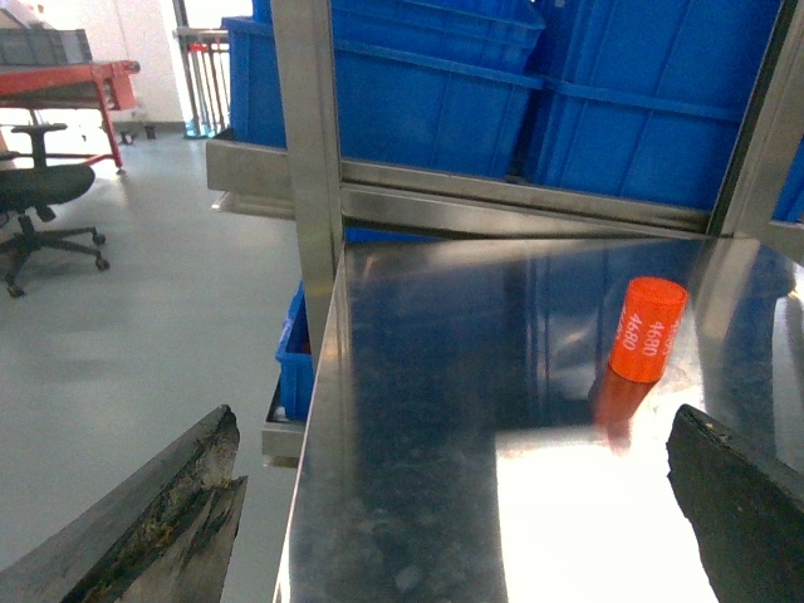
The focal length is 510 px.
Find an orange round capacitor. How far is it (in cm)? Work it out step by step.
Location: (655, 304)
Edges: (632, 379), (661, 279)
Span in pixels = √((661 − 632)² + (379 − 279)²) = 104 px
Real span ≈ 9.1 cm
Distance = focal length × real span ÷ span in pixels = 510 × 9.1 ÷ 104 = 44.6 cm
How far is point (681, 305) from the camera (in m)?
0.411
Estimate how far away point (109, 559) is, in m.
0.063
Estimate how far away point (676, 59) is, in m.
0.701
